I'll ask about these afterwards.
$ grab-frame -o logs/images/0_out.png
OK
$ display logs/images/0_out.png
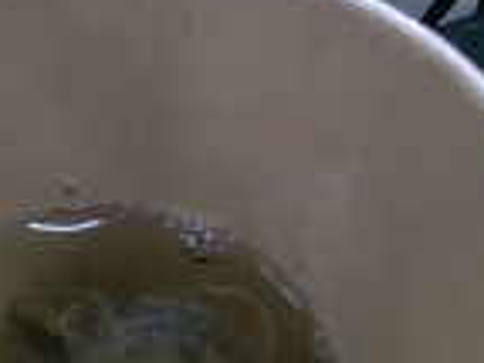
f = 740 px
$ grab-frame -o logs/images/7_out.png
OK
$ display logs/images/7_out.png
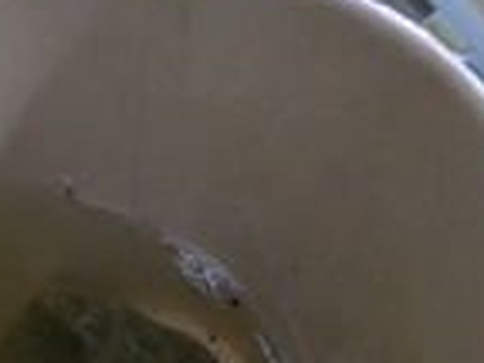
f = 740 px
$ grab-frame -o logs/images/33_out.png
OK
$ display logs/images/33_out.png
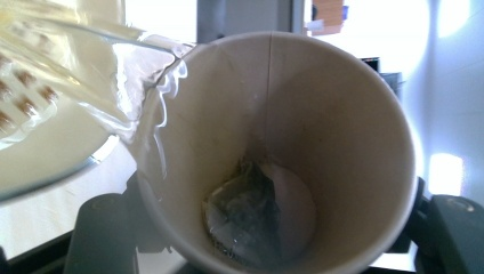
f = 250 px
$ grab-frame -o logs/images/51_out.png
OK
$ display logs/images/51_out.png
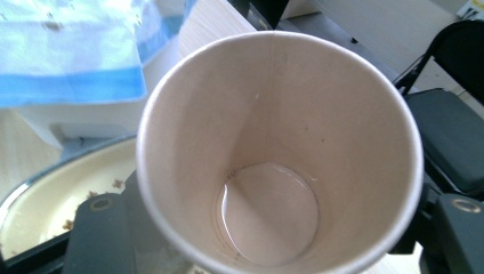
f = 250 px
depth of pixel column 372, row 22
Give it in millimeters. 1385 millimetres
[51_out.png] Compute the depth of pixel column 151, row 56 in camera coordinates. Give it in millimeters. 161 millimetres
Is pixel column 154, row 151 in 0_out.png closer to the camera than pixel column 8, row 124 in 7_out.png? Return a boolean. false
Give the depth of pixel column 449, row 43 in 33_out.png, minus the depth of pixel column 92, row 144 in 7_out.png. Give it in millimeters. 2572 millimetres
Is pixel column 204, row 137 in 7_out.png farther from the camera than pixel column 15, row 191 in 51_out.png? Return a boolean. false
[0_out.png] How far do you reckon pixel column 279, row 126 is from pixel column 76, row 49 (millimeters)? 36 millimetres
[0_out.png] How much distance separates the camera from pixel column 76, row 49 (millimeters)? 122 millimetres
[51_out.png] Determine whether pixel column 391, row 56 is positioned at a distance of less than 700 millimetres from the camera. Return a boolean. false
